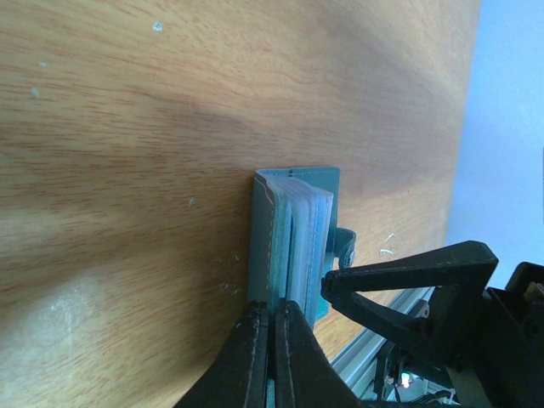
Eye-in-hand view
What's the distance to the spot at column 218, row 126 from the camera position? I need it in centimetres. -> ~13.4 centimetres
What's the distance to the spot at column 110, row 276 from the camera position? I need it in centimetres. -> ~10.7 centimetres
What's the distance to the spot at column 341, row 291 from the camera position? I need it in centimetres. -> ~16.0 centimetres
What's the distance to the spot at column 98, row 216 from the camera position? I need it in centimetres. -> ~10.1 centimetres
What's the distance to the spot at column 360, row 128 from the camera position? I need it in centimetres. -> ~24.6 centimetres
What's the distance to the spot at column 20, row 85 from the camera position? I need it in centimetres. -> ~8.1 centimetres
